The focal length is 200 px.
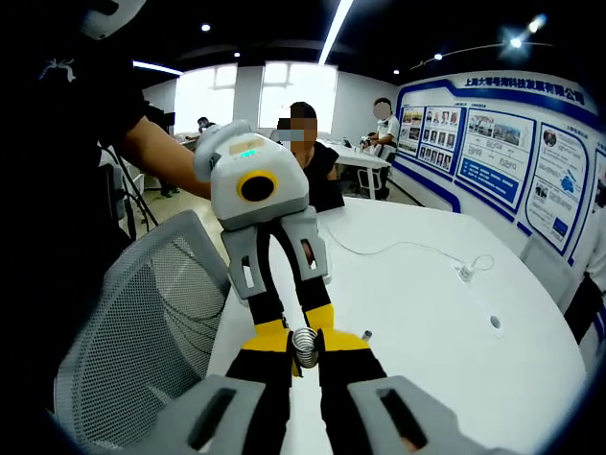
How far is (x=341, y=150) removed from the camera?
8.602 feet

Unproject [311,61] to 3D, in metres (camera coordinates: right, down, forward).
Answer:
(0.155, -3.715, 3.405)

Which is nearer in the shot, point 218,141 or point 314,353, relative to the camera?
point 314,353

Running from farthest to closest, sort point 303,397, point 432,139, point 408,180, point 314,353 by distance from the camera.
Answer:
1. point 408,180
2. point 432,139
3. point 303,397
4. point 314,353

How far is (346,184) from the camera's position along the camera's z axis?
27.83 inches

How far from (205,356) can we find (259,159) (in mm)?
357

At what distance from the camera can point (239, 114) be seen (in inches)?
156.91

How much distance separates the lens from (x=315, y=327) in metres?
0.130

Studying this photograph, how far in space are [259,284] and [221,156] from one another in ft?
0.319

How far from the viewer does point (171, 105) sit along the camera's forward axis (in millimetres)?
3556

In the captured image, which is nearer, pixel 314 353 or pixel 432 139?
pixel 314 353

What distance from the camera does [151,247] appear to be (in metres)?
0.242

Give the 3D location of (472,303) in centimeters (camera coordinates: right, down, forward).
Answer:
(41.1, 18.2, 33.6)

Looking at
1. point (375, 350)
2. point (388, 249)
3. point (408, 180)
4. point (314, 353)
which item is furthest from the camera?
point (408, 180)

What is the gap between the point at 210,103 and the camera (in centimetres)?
375.1

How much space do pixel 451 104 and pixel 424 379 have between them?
3.496m

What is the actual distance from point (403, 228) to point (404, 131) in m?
4.109

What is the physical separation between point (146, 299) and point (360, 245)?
1.649 feet

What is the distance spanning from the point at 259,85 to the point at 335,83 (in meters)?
1.694

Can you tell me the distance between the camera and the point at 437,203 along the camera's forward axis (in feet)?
8.848

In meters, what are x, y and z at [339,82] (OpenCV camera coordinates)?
(0.805, -3.285, 3.645)

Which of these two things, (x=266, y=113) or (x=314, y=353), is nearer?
(x=314, y=353)

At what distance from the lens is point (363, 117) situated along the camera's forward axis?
3.999 meters
